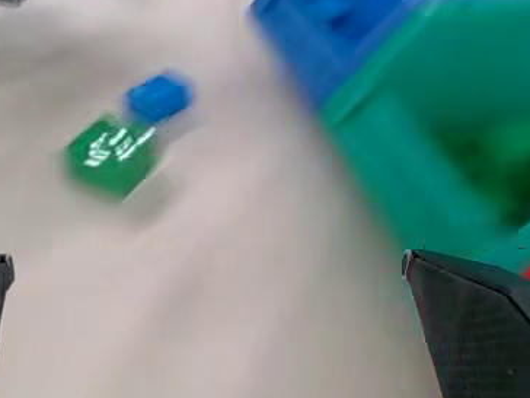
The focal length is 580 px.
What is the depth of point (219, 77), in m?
0.342
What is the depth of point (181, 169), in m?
0.278
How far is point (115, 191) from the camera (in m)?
0.261
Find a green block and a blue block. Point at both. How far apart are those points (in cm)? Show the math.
Green block: at (112, 153), depth: about 25.7 cm
Blue block: at (165, 95), depth: about 29.9 cm
Difference across the image: about 4.2 cm
Depth difference = 29.9 - 25.7 = 4.2 cm
Distance = sqrt(difference across the image^2 + depth difference^2) = sqrt(4.2^2 + 4.2^2) = 5.9 cm
